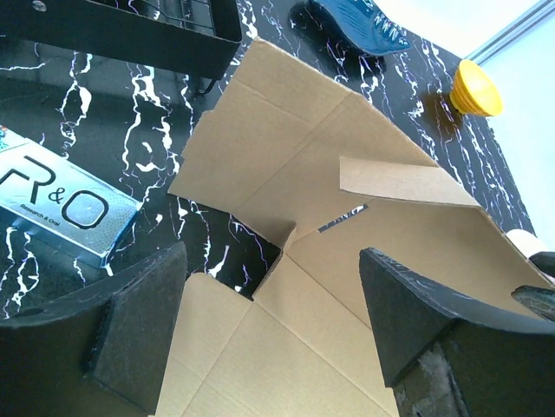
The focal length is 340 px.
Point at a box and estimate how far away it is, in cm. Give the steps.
Location: (53, 200)
Opposite edges: (32, 235), (72, 163)
Apparent span = sqrt((72 - 32)^2 + (235 - 163)^2) = 82 px
Actual span ≈ 5.3 cm
Distance = focal length * actual span / apparent span = 340 * 5.3 / 82 = 22.0 cm
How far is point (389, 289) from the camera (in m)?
0.11
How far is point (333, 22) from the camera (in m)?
0.50
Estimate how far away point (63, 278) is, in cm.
23.3
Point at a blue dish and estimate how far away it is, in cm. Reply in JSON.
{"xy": [359, 22], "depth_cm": 56.6}
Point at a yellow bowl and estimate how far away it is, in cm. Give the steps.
Location: (474, 95)
Opposite edges: (456, 73), (491, 116)
Apparent span = sqrt((491 - 456)^2 + (116 - 73)^2) = 55 px
Actual span ≈ 10.3 cm
Distance = focal length * actual span / apparent span = 340 * 10.3 / 55 = 63.7 cm
